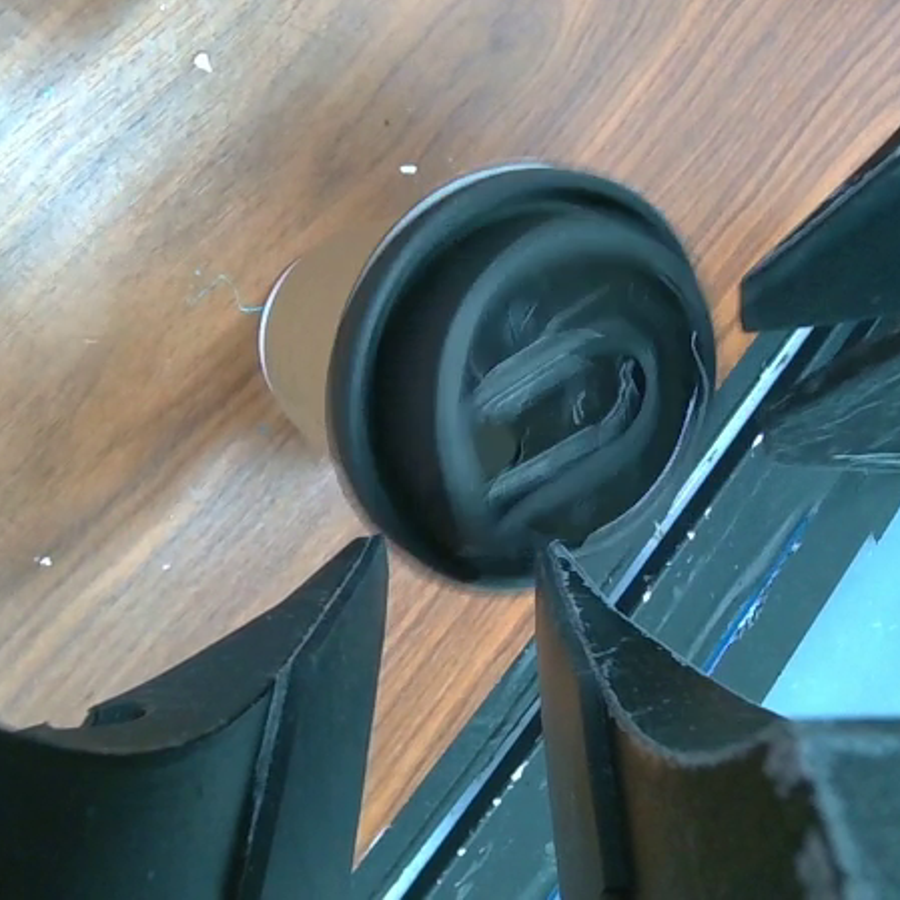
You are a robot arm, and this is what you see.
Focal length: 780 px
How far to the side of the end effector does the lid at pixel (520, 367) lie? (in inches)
Right 0.5 in
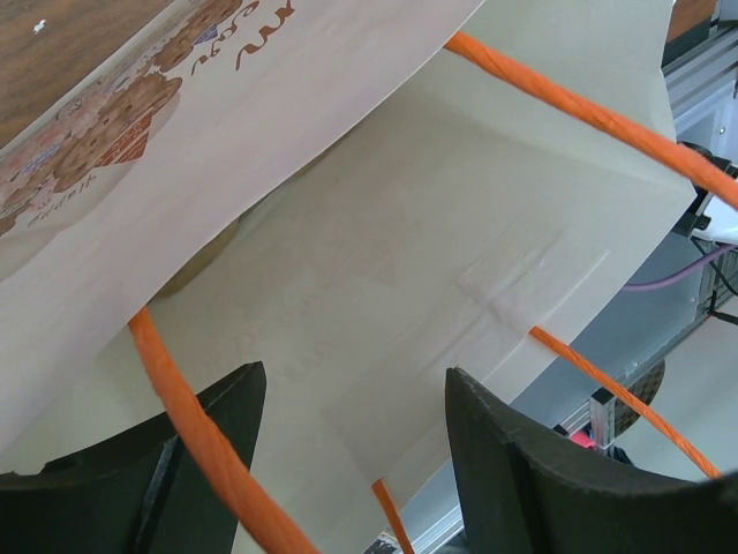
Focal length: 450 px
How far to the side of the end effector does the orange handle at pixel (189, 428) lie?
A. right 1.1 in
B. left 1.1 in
B. left 1.1 in
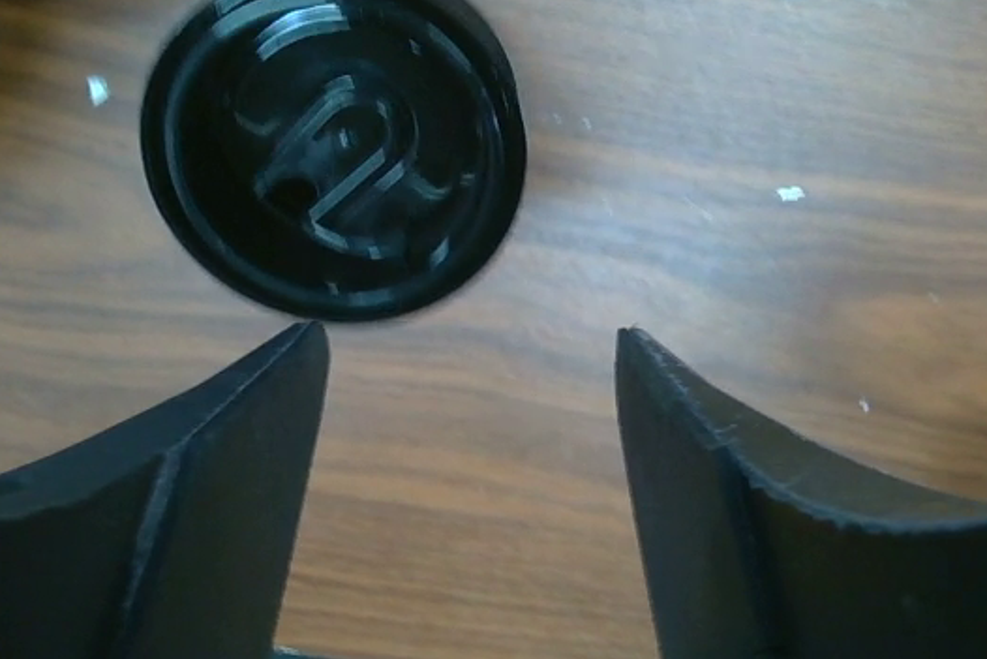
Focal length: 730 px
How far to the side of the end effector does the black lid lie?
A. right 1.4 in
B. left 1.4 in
B. left 1.4 in
